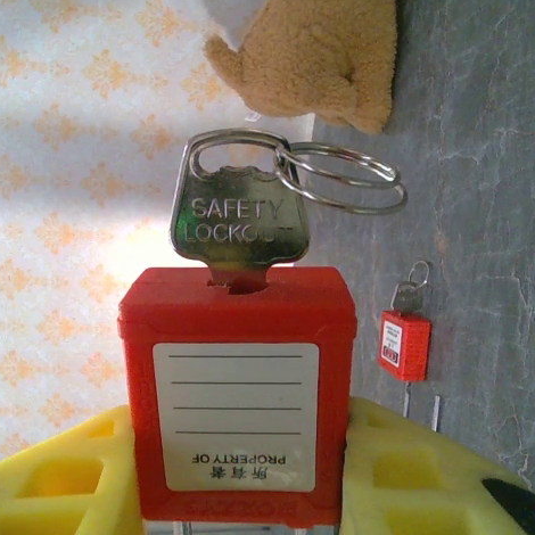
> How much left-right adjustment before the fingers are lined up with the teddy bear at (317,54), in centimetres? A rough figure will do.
It's 6 cm right.
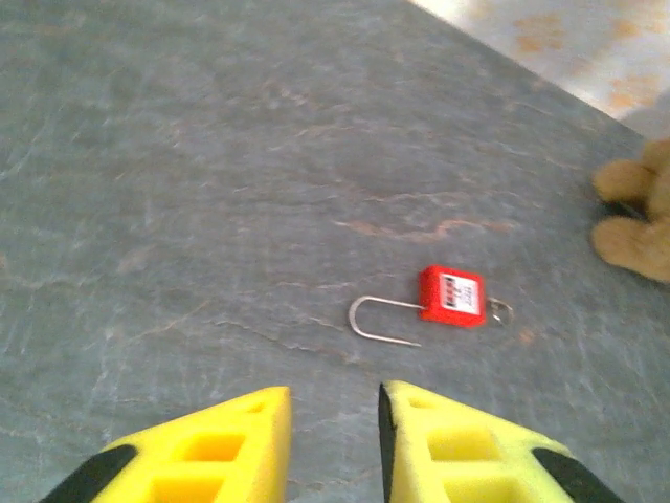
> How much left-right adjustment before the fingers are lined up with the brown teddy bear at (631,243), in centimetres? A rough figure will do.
It's 28 cm right.
